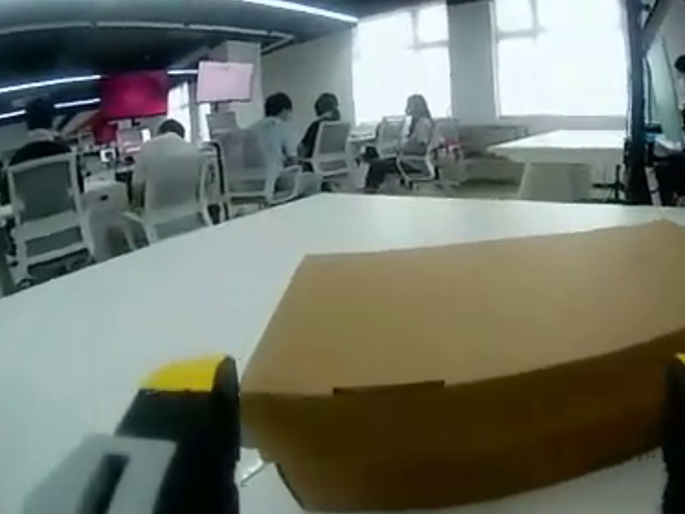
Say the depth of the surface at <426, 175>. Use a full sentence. From the lens, the surface at <426, 175> is about 4.09 meters away.
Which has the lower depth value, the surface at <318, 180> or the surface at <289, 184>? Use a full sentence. Of the surface at <318, 180> and the surface at <289, 184>, the shallower in depth is the surface at <289, 184>.
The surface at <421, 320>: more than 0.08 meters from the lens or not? yep
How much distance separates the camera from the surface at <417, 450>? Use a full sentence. The surface at <417, 450> appears at a camera distance of 0.15 meters.
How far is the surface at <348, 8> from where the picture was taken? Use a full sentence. The range from the camera to the surface at <348, 8> is 4.69 meters.
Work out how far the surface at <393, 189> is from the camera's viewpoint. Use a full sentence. In this image, the depth of the surface at <393, 189> is roughly 4.33 meters.
